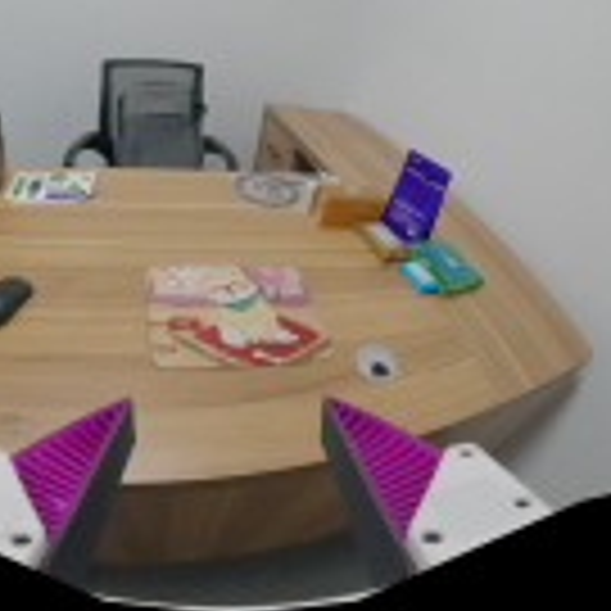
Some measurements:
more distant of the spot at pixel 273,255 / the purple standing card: The purple standing card
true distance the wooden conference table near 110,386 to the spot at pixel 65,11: 1.788 m
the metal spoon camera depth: Not in this picture
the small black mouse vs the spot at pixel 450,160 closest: The small black mouse
